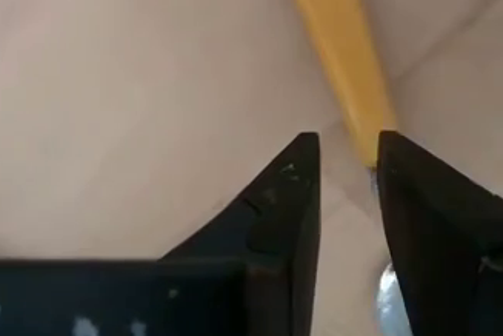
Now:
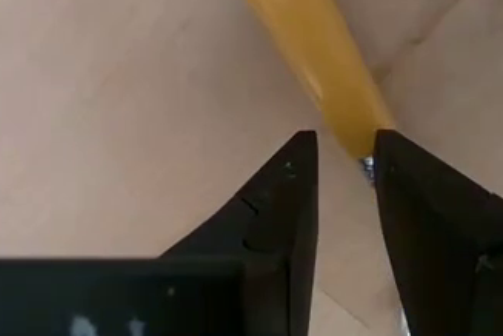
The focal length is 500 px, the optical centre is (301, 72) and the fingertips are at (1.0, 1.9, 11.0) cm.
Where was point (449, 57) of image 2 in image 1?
[487, 43]
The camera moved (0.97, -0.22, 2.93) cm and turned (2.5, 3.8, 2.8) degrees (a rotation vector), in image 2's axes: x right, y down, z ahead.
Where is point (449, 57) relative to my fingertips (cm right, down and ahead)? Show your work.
In image 1: (487, 43)
Lens distortion: small
With the camera's turn undone = (487, 43) rotated by (-2.5, -3.8, -2.8) degrees = (449, 57)
Disparity in x = 449 − 449 = 0 px, too small to triangulate
Depth by eye ≈ 11.6 cm
Right of the camera = (x − centre x) × depth / focal length = (449 − 301) × 11.6 / 500 = 3.4 cm
Down from the camera = (y − centre y) × depth / focal length = (57 − 72) × 11.6 / 500 = -0.3 cm
Offset = (right, down, depth) − fingertips = (3.4, -0.3, 11.6) − (1.0, 1.9, 11.0) = (2.4, -2.2, 0.6) cm
If I closed now, would that point be between the fingertips? no
